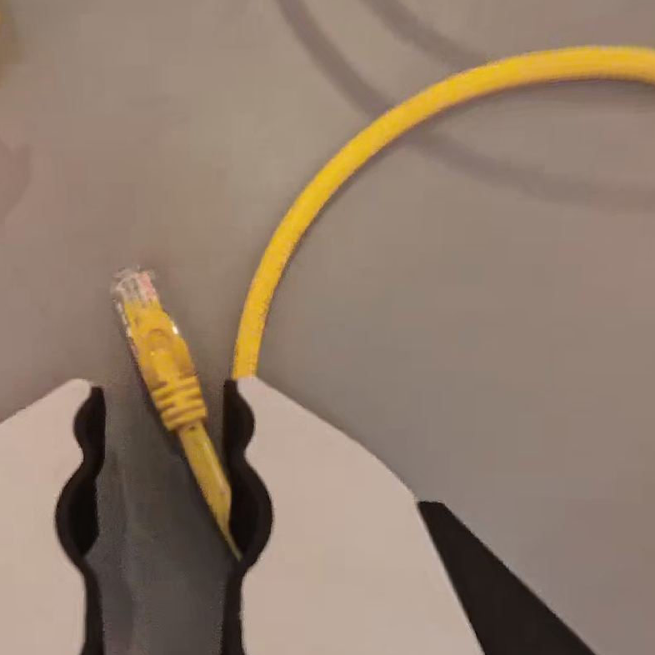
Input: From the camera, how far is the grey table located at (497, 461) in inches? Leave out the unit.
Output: 6.5
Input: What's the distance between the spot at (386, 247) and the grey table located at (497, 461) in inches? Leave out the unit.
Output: 2.2
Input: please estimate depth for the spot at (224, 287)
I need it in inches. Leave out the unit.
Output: 6.6
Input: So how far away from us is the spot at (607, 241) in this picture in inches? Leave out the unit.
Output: 7.2
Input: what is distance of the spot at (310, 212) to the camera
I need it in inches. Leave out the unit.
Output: 6.7
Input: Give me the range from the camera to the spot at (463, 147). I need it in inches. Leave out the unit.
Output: 7.2
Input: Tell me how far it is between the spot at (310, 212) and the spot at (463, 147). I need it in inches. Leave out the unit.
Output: 1.6
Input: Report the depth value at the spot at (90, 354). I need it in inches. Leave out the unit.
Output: 6.3
